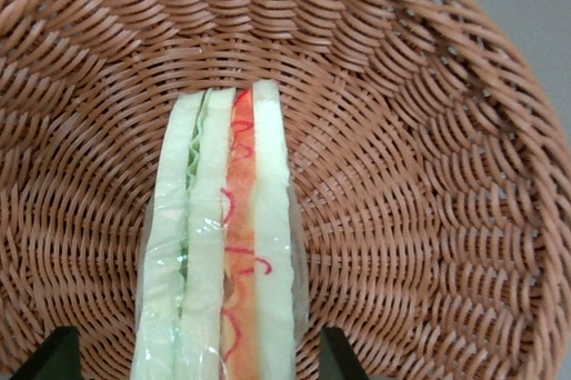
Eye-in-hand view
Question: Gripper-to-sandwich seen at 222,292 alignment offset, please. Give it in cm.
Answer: right: 1 / up: 3

